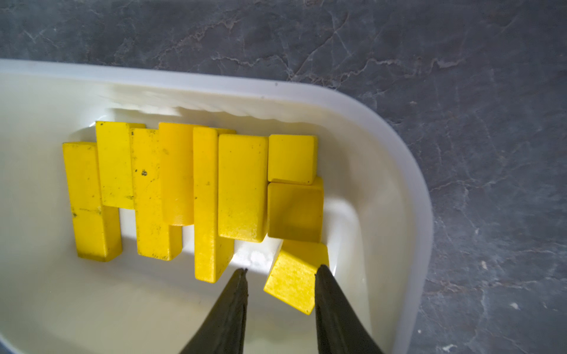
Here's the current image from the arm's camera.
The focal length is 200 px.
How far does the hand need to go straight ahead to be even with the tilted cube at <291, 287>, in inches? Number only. 0.4
